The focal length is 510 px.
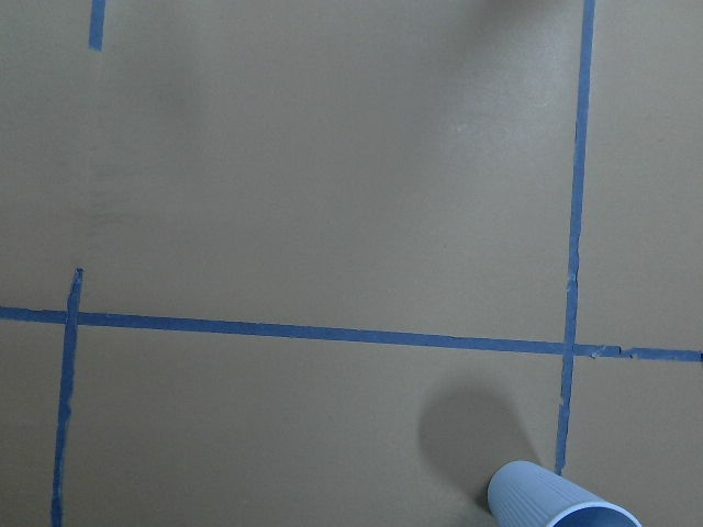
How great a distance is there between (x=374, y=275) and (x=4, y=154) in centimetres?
29.5

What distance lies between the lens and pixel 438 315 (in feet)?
1.384

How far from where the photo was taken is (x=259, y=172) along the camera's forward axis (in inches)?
15.94

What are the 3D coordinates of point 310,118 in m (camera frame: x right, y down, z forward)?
(-0.033, -0.119, 0.410)

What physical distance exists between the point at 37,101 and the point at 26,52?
3.8cm

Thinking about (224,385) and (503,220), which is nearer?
(224,385)

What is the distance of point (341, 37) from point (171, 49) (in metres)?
0.133

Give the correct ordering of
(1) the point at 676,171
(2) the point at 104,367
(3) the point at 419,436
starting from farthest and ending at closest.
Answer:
(1) the point at 676,171, (3) the point at 419,436, (2) the point at 104,367

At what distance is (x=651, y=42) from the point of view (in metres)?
0.445

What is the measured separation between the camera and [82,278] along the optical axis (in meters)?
0.389

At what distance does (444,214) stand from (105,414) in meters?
0.309

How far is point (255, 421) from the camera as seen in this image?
40.3 cm

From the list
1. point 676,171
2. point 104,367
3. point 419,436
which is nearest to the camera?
point 104,367

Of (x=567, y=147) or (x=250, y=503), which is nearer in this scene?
(x=250, y=503)

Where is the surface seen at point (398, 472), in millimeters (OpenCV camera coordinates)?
(38, 168, 417)

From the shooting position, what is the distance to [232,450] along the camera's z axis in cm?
40.1

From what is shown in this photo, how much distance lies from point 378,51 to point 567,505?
1.190 ft

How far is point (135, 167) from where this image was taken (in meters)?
0.394

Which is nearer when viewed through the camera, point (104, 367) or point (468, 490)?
point (104, 367)

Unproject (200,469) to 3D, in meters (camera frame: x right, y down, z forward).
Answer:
(-0.118, 0.158, 0.398)

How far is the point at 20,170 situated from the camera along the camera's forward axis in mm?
384

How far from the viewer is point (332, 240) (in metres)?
0.412

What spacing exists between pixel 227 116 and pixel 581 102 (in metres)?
0.297
